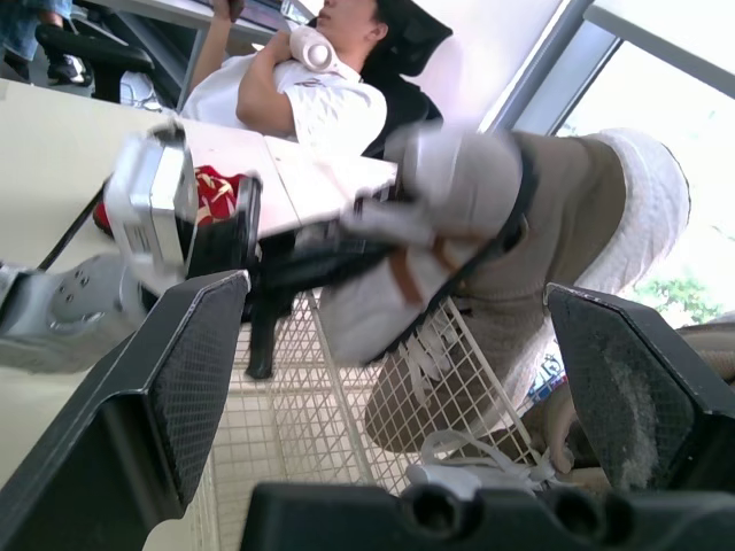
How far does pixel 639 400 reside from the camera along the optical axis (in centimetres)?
7.0

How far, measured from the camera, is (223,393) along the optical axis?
3.43 inches

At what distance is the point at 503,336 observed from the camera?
0.823 feet

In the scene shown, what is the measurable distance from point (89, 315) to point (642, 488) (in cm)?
24.2

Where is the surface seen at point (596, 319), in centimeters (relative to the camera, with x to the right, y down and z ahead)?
(4.2, 0.8, 8.3)

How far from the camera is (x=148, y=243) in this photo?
0.18 meters

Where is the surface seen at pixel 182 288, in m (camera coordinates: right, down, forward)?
(-0.035, 0.002, 0.082)

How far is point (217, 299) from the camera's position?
0.08 m

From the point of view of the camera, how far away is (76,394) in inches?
2.38

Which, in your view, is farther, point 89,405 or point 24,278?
point 24,278

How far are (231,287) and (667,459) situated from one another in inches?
3.20

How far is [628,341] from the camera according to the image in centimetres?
7.3

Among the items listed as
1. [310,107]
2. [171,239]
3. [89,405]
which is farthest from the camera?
[310,107]

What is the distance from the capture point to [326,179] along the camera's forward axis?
780 mm

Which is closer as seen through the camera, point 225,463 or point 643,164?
point 643,164

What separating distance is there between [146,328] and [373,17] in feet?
3.37

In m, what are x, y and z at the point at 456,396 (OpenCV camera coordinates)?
(0.052, 0.072, 0.269)

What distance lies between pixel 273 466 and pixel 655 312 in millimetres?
327

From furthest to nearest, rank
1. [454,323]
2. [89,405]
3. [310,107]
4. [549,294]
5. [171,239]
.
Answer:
[310,107], [454,323], [171,239], [549,294], [89,405]

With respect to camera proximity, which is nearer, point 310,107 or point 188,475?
point 188,475

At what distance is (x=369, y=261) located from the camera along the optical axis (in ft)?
0.72

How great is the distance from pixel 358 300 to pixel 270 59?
904mm
